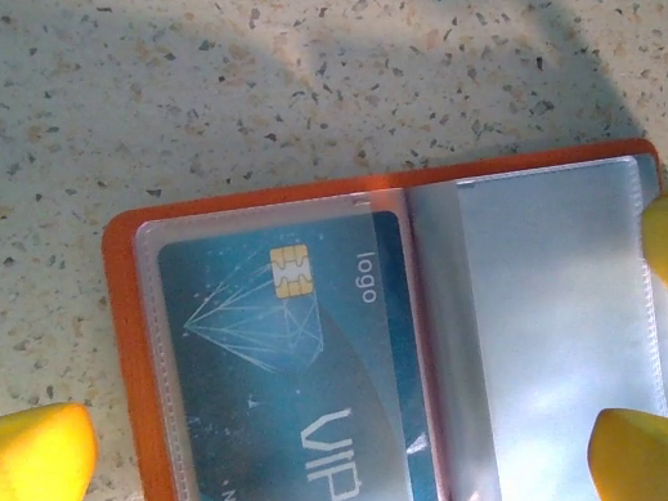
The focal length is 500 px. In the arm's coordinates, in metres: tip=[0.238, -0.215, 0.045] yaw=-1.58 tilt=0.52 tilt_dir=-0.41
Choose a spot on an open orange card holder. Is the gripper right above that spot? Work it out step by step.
Open orange card holder: pixel (119, 330)
Spot straight below the gripper: (320, 402)
Gap right in the image ≈ -0.044 m
Gap up in the image ≈ 0.017 m
Image right, in the arm's axes = (cos(yaw), sin(yaw)) = (cos(-1.58), sin(-1.58)) = (-0.009, -1.000)
Image up, in the arm's axes = (-sin(yaw), cos(yaw)) = (1.000, -0.009)
Move = gap right × image right + gap up × image up = -0.044 × (-0.009, -1.000) + 0.017 × (1.000, -0.009) = (0.017, 0.044) m
Target = tip + move = (0.238, -0.215) + (0.017, 0.044) = (0.255, -0.171) m
Length of the move = √(0.017² + 0.044²) = 0.047 m
Lined up (within 0.02 m)? 0.047 ≥ 0.02, so no
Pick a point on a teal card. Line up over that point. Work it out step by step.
Teal card: pixel (283, 381)
Spot straight below the gripper: (320, 402)
Gap right in the image ≈ -0.009 m
Gap up in the image ≈ 0.005 m
Image right, in the arm's axes = (cos(yaw), sin(yaw)) = (cos(-1.58), sin(-1.58)) = (-0.009, -1.000)
Image up, in the arm's axes = (-sin(yaw), cos(yaw)) = (1.000, -0.009)
Move = gap right × image right + gap up × image up = -0.009 × (-0.009, -1.000) + 0.005 × (1.000, -0.009) = (0.005, 0.009) m
Target = tip + move = (0.238, -0.215) + (0.005, 0.009) = (0.243, -0.206) m
Length of the move = √(0.005² + 0.009²) = 0.010 m
Lined up to begin with (within 0.02 m)? 0.010 < 0.02, so yes
